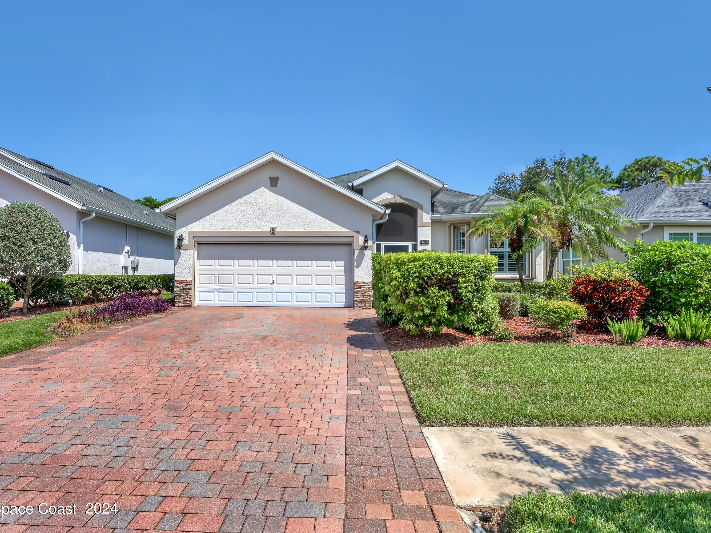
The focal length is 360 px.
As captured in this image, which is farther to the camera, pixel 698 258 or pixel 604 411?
pixel 698 258

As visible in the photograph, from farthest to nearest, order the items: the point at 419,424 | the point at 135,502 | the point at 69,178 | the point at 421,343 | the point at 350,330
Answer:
the point at 69,178 → the point at 350,330 → the point at 421,343 → the point at 419,424 → the point at 135,502

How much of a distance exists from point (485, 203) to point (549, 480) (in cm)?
1478

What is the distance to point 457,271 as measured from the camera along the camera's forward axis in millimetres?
6871

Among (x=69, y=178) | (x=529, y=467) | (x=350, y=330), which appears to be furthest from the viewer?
(x=69, y=178)

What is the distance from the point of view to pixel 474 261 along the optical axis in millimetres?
6975

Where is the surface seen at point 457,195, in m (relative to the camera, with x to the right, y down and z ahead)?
(5.50, -3.85, 19.63)

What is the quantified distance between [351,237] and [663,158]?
1534 inches

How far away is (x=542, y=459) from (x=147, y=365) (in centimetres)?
556

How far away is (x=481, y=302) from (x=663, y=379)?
2.81m

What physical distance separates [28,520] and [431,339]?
636cm

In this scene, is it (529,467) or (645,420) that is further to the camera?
(645,420)

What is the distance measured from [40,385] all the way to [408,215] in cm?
1400

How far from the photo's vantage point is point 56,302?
11700 mm

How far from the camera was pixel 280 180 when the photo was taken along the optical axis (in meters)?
12.7

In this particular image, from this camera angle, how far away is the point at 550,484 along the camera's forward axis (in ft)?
8.98

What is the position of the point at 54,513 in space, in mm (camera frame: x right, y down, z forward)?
(-2030, 1665, 2319)

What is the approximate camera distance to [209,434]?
3399 millimetres

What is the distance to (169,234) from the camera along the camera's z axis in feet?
65.9

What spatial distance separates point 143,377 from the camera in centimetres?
506

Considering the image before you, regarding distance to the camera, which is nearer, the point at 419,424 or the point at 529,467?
the point at 529,467

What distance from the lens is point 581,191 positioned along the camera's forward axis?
15532mm

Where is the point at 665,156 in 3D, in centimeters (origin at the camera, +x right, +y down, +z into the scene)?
(1954, -696, 2332)
